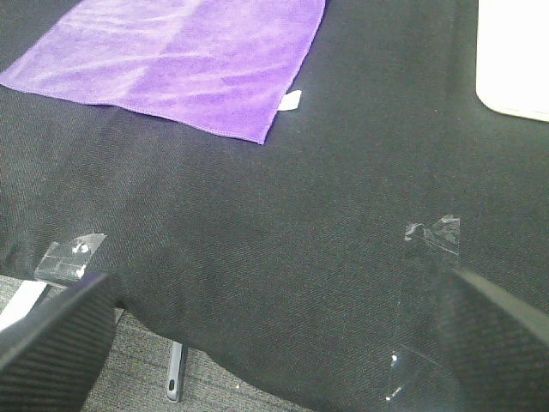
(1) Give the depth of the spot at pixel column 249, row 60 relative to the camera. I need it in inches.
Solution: About 19.8 inches.
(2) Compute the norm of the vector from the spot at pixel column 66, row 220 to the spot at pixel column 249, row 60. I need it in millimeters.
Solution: About 265 millimeters.
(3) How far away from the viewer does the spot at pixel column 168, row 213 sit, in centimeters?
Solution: About 38.4 centimeters.
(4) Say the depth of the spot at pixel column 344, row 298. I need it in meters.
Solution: About 0.334 meters.
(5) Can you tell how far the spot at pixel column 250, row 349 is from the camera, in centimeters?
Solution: About 31.6 centimeters.
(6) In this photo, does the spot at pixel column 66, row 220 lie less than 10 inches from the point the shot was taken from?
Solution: No.
